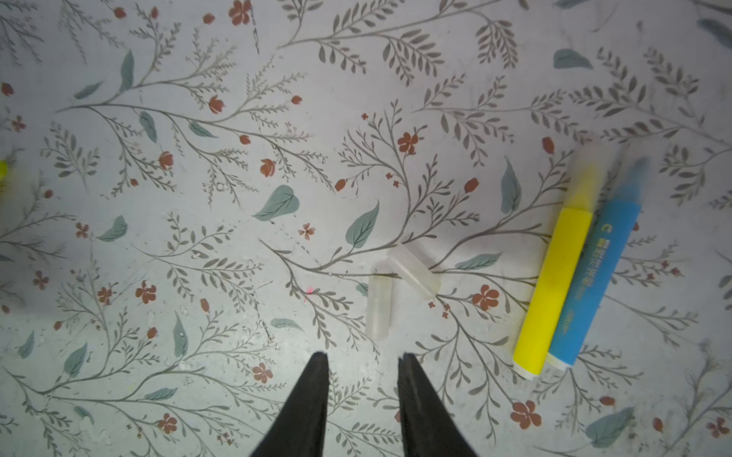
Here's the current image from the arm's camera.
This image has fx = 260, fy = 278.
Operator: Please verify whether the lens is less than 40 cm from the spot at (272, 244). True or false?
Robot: True
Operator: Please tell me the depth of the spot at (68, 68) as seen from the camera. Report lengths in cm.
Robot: I'd estimate 19.4 cm.
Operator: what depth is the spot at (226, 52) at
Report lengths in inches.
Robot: About 7.1 in from the camera.
